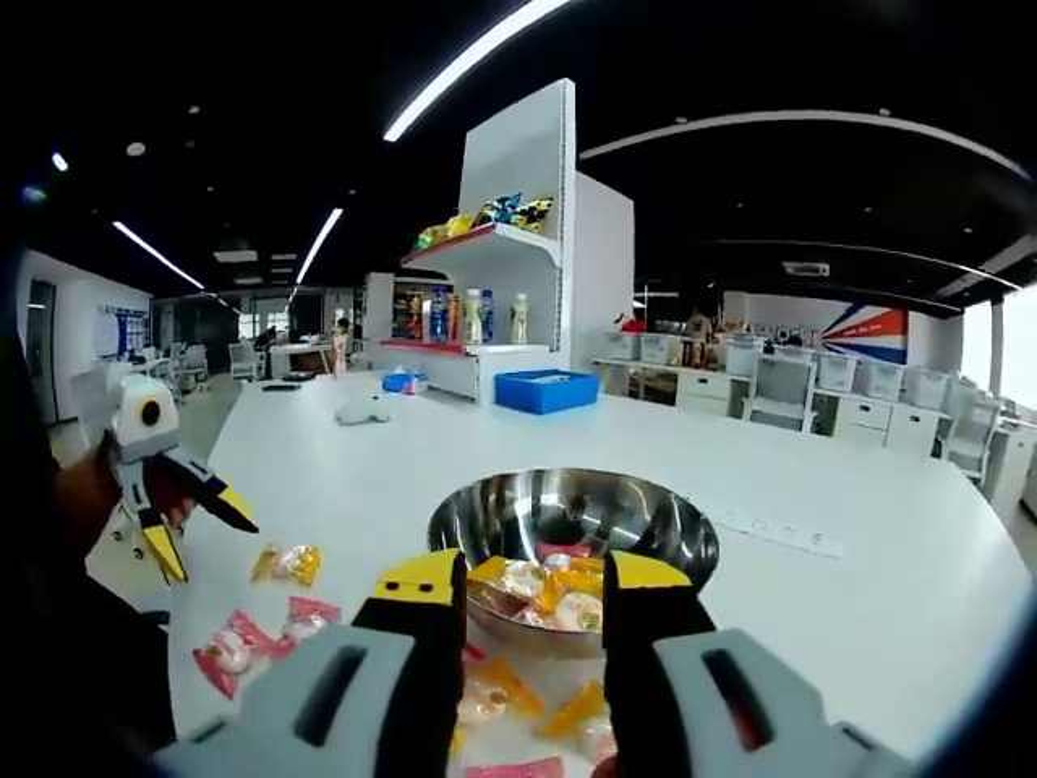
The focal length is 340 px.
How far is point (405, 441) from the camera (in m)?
0.641
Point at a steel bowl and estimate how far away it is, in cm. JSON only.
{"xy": [503, 514], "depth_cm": 28.3}
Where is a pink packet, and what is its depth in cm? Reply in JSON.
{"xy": [308, 615], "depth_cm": 17.6}
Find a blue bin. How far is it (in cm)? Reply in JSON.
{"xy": [530, 389], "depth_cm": 90.3}
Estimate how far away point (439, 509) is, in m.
0.238
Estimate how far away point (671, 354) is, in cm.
238.1
